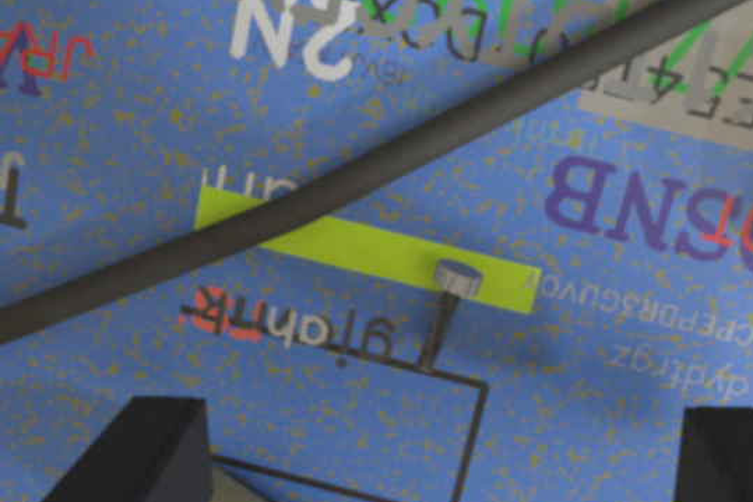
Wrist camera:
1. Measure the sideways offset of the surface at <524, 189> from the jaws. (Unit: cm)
1.2cm right
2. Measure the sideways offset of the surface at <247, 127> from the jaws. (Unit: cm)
3.0cm left
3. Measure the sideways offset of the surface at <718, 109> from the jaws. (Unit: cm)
4.0cm right
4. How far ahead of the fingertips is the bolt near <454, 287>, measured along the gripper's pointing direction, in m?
0.013m
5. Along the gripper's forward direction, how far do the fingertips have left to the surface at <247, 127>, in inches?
1.0in
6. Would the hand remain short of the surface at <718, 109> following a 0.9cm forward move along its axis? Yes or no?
yes
